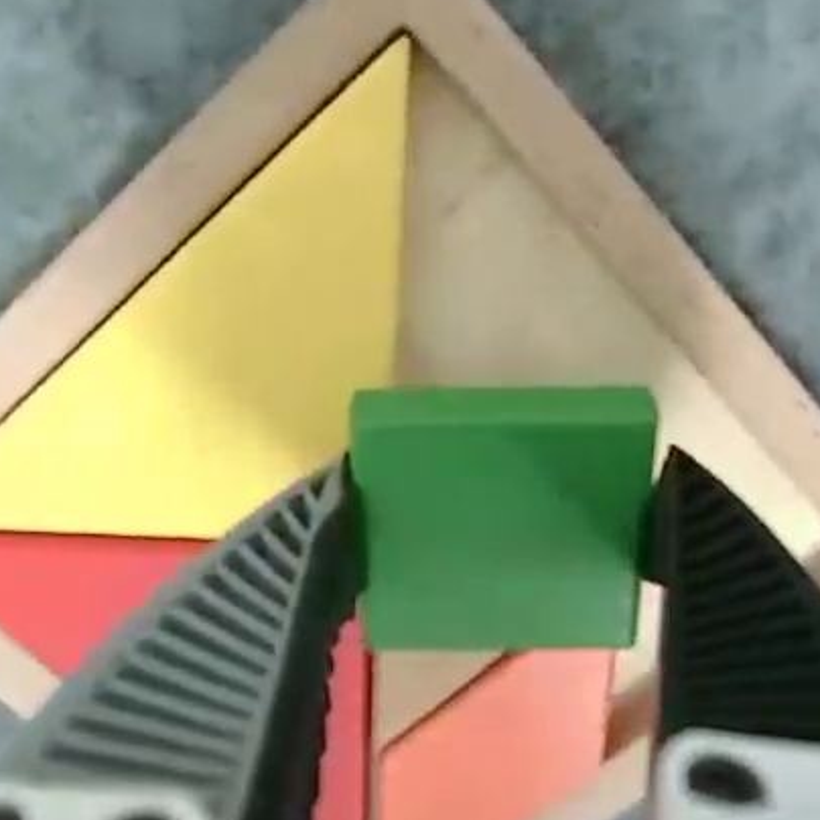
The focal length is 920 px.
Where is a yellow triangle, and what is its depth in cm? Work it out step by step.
Pixel: (216, 368)
Edges: (152, 275), (327, 456)
Size in the image = √((327 − 152)² + (456 − 275)²) = 252 px
Actual size ≈ 3.2 cm
Distance from the camera = focal length × actual size / size in the image = 920 × 3.2 / 252 = 11.7 cm
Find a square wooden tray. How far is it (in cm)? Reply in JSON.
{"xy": [674, 289], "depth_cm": 11.8}
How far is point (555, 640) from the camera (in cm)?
12.4
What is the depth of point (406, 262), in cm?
12.1
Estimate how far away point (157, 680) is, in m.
0.085
